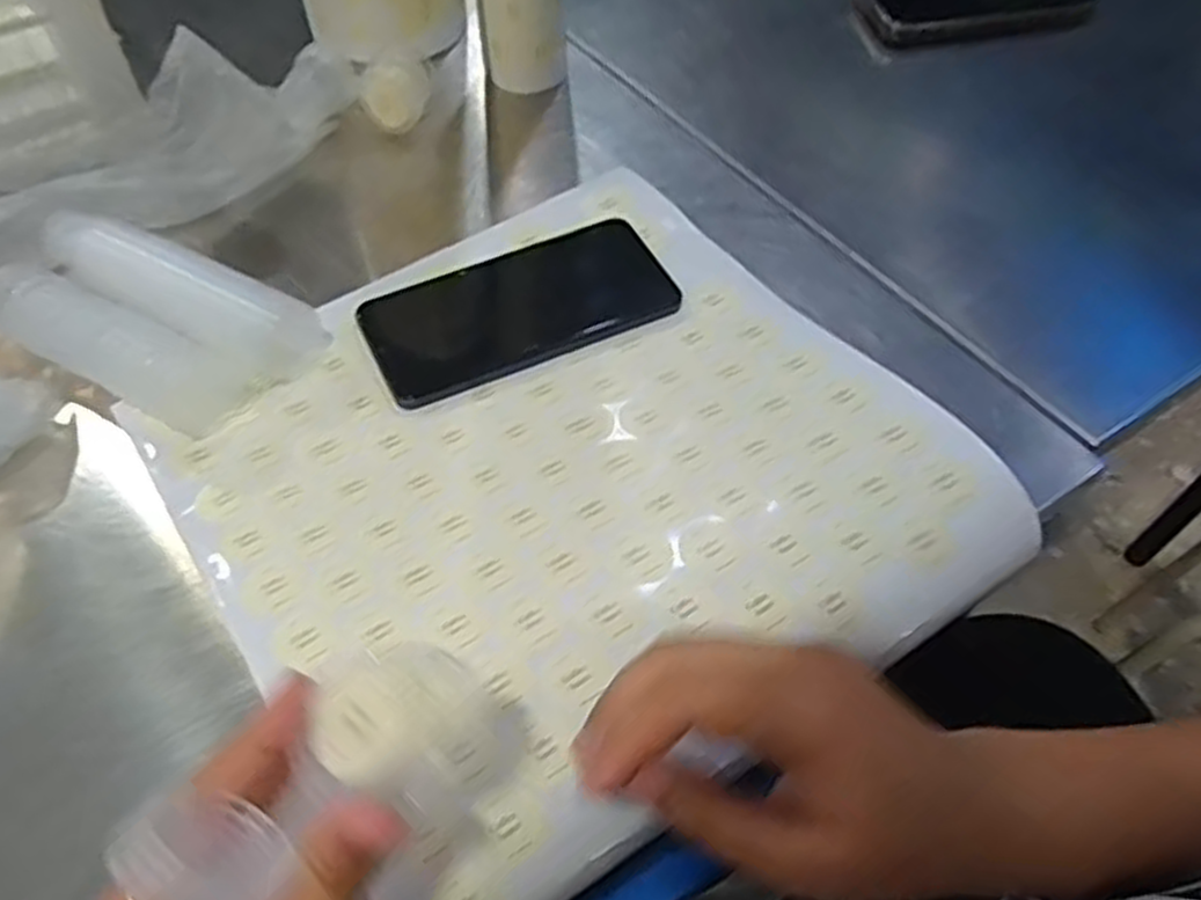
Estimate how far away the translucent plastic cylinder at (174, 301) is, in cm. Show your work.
Edge pixels: (54, 216), (313, 360)
Real size: about 15.7 cm
Apparent size = sqrt((313 - 54)^2 + (360 - 216)^2) = 296 px
Focal length: about 890 px
Depth = focal length * real size / apparent size = 890 * 15.7 / 296 = 47.2 cm
